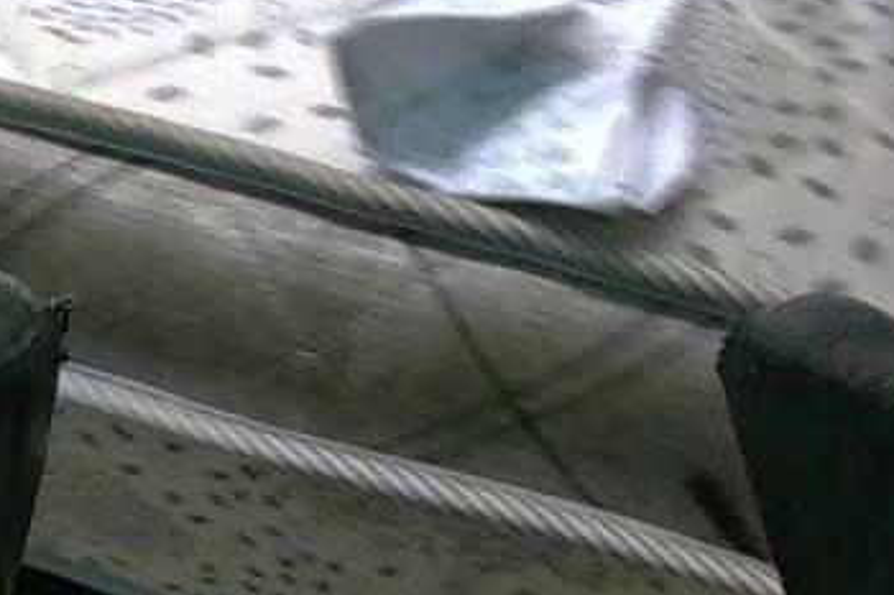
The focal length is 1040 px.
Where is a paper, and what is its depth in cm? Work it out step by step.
Location: (522, 85)
Edge pixels: (347, 101), (656, 62)
Apparent size = sqrt((656 - 347)^2 + (101 - 62)^2) = 311 px
Actual size ≈ 7.7 cm
Distance from the camera = focal length * actual size / apparent size = 1040 * 7.7 / 311 = 25.7 cm
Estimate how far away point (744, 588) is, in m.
0.256
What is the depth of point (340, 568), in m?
0.314
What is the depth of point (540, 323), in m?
0.243
